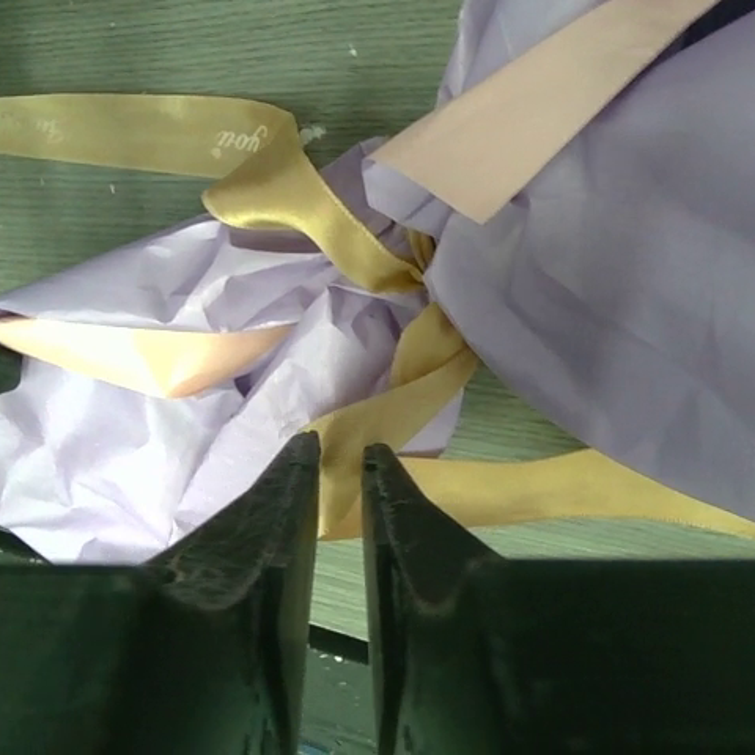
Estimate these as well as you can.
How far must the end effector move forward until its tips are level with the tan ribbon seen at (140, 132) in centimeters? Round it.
13 centimetres or so.
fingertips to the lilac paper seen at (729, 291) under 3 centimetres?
no
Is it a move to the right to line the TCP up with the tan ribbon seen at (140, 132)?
no
